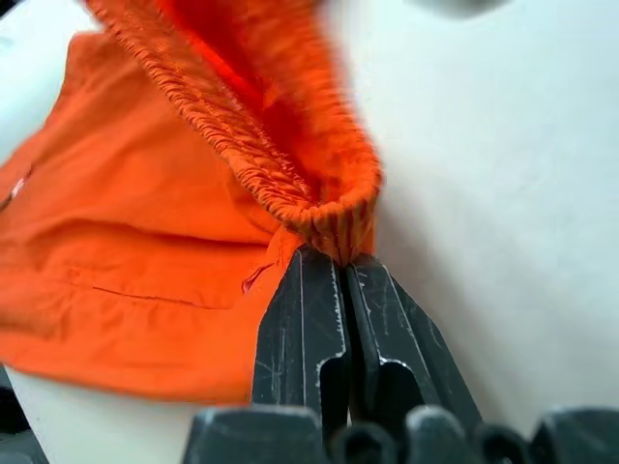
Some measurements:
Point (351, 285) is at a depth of 7 cm.
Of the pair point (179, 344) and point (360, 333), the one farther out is point (179, 344).
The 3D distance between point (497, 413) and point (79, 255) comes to 20 cm.
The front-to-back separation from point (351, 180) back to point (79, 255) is 11 cm.
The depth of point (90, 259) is 19 cm.
